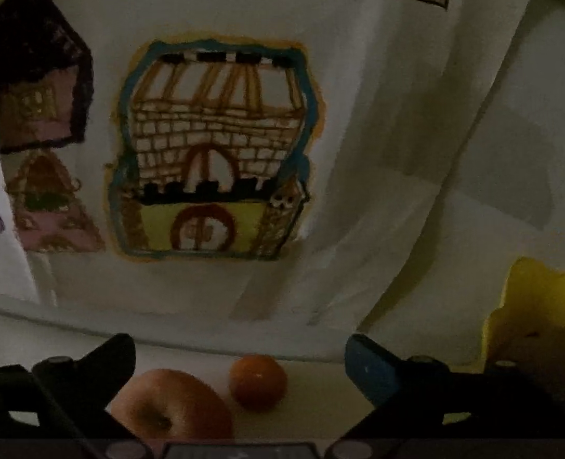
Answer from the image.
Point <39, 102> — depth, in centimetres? 11.9cm
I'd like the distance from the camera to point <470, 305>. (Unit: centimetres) 21.1cm
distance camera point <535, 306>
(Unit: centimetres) 18.3cm
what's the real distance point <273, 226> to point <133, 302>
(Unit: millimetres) 90mm
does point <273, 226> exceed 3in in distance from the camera yes
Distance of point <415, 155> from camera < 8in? yes
